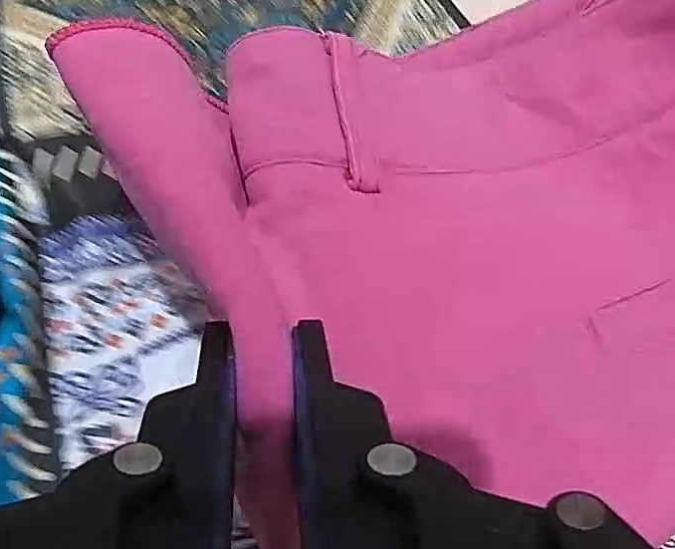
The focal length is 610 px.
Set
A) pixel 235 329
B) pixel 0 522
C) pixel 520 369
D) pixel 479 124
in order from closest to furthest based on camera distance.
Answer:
pixel 0 522 → pixel 235 329 → pixel 520 369 → pixel 479 124

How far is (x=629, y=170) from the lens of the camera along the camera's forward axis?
164mm

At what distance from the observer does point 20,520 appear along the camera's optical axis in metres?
0.067

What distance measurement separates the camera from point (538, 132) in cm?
16.4

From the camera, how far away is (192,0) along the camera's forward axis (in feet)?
0.857

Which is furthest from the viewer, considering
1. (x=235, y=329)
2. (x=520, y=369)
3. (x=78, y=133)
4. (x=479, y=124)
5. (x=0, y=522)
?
(x=78, y=133)

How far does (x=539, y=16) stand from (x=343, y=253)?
113 mm

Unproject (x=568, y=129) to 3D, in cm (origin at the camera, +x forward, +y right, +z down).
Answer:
(16.6, 6.8, -4.0)

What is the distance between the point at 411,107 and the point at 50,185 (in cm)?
13.8

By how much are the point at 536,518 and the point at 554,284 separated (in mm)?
83

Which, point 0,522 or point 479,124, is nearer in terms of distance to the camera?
point 0,522

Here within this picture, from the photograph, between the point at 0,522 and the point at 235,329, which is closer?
the point at 0,522

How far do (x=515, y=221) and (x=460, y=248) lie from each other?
0.061 ft

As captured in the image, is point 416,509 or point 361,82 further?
point 361,82

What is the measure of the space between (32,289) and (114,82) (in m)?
0.089

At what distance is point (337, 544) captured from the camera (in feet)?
0.231

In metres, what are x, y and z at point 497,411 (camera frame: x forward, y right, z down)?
(0.132, 0.036, 0.031)

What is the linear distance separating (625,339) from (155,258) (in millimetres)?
157

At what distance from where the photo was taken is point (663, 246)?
15.7cm

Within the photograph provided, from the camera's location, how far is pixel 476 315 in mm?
140

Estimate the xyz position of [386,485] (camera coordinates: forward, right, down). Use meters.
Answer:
(0.076, 0.007, 0.027)

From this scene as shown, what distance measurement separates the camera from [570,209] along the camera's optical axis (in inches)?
6.14

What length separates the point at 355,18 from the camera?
28.8 cm
